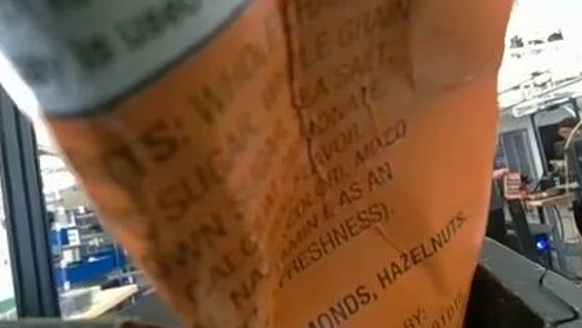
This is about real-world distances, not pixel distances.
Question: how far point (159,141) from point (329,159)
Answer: 0.025 metres

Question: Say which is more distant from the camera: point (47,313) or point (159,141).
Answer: Point (47,313)

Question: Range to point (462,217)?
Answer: 0.067 metres

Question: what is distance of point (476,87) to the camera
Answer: 0.062 metres

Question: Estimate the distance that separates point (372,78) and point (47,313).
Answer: 0.583 metres

